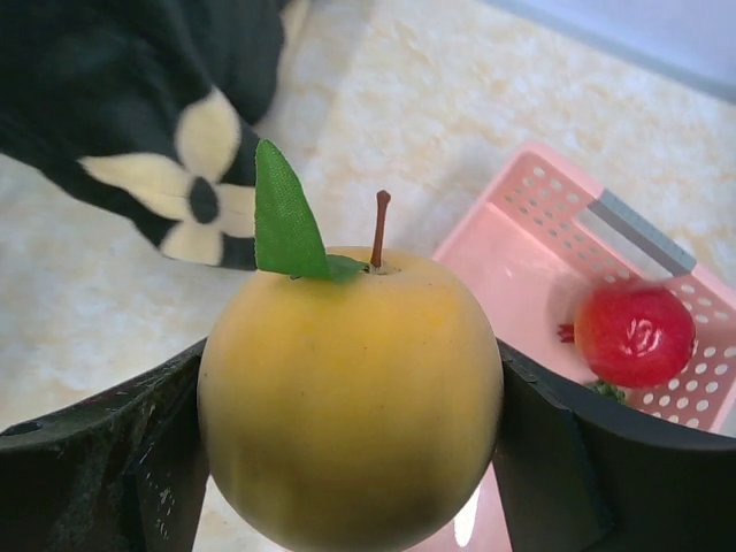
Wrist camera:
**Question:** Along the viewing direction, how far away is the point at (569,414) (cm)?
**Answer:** approximately 8.3 centimetres

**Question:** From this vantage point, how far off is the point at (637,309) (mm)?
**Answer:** approximately 308 millimetres

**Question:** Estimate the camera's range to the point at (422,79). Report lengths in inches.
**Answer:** approximately 15.7 inches

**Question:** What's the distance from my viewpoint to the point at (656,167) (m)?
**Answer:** approximately 0.413 metres

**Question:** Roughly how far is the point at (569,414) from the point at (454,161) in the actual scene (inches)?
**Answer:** approximately 13.1 inches

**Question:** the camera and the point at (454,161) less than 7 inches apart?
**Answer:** no

